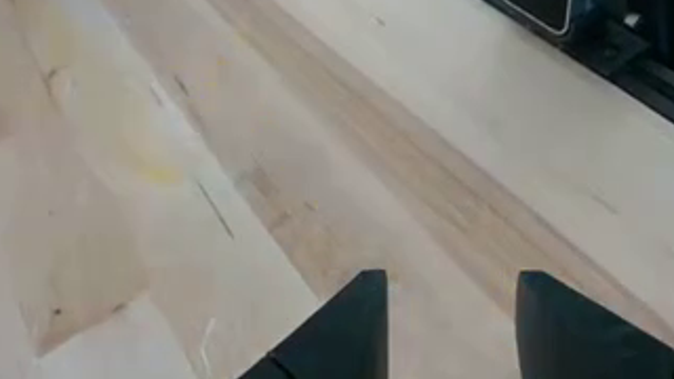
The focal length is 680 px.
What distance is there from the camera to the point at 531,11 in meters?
0.27

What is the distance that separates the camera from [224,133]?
292mm

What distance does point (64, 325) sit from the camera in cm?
24.9

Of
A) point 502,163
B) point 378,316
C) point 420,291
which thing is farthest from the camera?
point 502,163

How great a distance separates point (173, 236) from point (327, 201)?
0.06 m

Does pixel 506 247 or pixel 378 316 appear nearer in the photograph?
pixel 378 316

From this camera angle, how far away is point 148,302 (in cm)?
24.7

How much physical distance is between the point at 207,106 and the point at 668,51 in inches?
7.59

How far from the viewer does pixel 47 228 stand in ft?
0.92

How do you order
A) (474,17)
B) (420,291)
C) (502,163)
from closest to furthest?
1. (420,291)
2. (502,163)
3. (474,17)

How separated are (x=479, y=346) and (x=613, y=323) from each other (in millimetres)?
128

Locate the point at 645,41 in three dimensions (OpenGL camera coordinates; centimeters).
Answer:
(11.8, 5.7, -25.2)

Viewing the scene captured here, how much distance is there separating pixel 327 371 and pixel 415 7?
269 millimetres

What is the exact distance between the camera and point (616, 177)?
232 mm

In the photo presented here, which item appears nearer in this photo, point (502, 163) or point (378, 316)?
point (378, 316)

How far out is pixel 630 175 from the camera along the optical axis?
231 mm

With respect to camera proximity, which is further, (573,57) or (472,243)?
(573,57)

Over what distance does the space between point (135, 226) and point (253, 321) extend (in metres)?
0.07

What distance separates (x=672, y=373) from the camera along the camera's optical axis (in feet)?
0.23

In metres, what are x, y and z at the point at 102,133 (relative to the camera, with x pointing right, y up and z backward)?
(-0.103, 0.025, -0.311)

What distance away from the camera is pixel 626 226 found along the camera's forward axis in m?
0.22

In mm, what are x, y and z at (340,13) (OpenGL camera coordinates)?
(2, 84, -326)

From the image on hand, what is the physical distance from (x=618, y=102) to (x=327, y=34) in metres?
0.14
